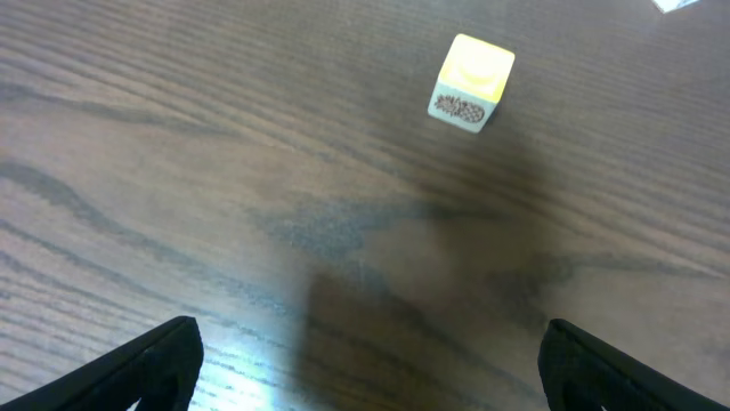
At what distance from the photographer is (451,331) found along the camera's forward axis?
0.544ft

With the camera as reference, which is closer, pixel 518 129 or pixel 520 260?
pixel 520 260

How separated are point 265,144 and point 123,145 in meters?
0.07

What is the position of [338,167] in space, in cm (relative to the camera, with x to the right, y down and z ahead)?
(-1.5, -2.0, 18.7)

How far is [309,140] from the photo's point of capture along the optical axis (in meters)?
0.19

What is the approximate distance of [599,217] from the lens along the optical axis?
18.3 cm

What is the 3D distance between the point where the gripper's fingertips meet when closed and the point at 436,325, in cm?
8.1

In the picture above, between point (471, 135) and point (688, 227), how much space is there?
117 mm

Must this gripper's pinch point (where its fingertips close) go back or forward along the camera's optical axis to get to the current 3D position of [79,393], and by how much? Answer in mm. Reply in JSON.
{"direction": "back", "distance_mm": 37}

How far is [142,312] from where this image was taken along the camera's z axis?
0.541 feet

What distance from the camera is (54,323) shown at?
0.533ft

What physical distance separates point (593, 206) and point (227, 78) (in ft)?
0.67

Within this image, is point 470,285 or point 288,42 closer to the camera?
point 470,285

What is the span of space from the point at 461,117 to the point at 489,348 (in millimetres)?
111

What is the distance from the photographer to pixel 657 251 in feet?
0.59

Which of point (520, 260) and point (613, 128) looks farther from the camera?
point (613, 128)

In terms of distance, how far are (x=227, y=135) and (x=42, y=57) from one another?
4.58 inches

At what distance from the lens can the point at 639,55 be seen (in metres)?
0.21

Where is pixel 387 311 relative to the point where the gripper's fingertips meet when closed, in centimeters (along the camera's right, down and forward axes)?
(1.0, 1.4, 7.2)

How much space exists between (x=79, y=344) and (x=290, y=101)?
0.489 feet

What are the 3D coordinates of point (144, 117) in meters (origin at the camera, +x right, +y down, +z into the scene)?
(-0.117, -0.047, 0.193)

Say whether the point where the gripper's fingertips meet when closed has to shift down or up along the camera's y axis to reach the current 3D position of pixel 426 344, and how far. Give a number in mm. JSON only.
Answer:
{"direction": "down", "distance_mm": 28}

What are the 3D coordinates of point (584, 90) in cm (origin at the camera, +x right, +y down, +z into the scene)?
(12.1, -6.4, 20.5)

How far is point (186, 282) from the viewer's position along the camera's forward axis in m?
0.17

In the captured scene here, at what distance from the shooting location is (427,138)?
0.634 ft
